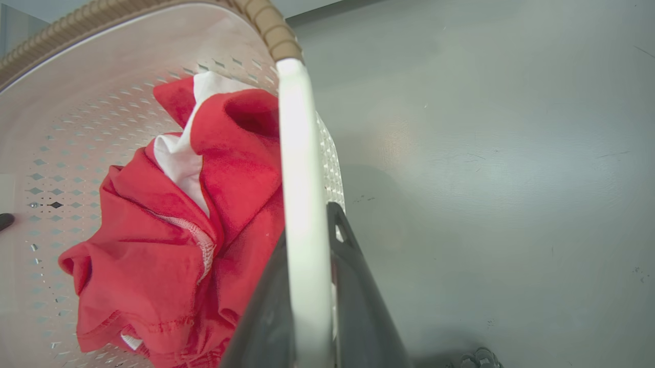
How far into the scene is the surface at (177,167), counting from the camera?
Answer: roughly 15.9 cm
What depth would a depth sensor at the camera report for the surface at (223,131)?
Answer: roughly 14.3 cm
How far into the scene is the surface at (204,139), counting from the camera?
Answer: roughly 14.7 cm
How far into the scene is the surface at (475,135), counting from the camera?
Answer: roughly 29.2 cm
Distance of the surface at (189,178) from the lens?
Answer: roughly 16.2 cm
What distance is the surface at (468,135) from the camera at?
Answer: roughly 29.6 cm
